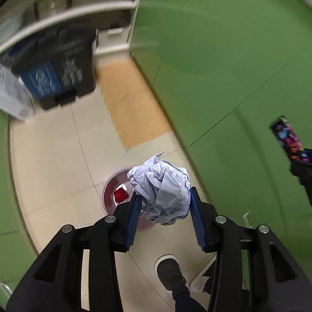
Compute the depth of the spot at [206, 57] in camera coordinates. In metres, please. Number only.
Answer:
0.357
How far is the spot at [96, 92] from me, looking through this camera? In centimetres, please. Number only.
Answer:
75.0
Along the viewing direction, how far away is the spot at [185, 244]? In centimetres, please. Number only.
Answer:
62.4
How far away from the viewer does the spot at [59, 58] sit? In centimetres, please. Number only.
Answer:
40.7
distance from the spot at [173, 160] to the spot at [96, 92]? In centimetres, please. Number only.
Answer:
58.6
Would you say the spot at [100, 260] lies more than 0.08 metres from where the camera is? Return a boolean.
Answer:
False
